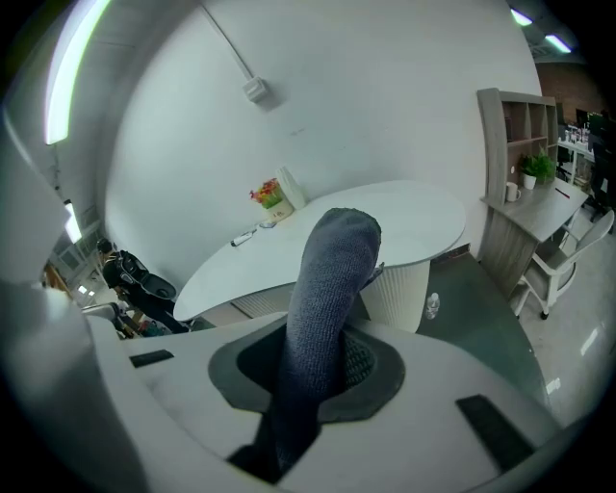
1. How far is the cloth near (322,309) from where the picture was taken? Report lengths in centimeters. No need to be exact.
7 cm
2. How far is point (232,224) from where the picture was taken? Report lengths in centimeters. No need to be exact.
88 cm
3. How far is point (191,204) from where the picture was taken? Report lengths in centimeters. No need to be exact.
83 cm
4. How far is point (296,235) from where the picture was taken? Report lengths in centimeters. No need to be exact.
48 cm
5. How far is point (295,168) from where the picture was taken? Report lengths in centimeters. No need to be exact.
65 cm
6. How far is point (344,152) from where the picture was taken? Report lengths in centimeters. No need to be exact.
58 cm
